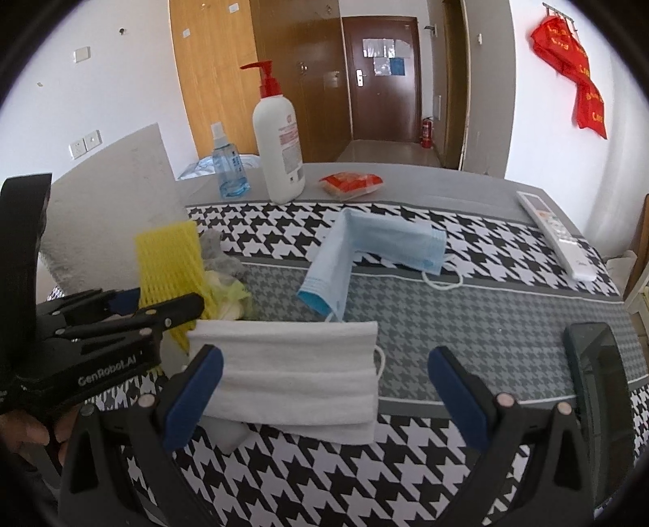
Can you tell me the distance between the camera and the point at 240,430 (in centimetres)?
11.9

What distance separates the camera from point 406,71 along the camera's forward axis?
2.388 metres

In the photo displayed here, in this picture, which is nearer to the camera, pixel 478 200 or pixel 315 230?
pixel 315 230

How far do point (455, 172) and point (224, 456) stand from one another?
486 mm

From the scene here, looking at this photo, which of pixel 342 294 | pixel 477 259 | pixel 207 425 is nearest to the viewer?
pixel 207 425

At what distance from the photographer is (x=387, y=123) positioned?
303.7 cm

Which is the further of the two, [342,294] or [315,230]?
[315,230]

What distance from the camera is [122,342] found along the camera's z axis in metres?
0.084

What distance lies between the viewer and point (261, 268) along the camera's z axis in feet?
0.760

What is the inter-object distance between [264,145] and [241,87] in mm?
1228

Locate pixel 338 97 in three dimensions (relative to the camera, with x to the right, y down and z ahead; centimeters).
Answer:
(16.3, -213.2, 241.3)

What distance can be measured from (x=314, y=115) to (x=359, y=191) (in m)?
1.972

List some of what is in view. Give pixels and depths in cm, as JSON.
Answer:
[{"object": "folded white face mask", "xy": [295, 373], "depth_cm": 13.2}]

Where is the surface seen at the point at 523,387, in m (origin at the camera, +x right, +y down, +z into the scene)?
(0.136, 0.076, 0.116)

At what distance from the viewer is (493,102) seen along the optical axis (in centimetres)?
88.2

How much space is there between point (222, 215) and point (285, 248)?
14.5cm

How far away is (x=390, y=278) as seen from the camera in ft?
0.673

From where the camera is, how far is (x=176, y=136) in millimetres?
1171
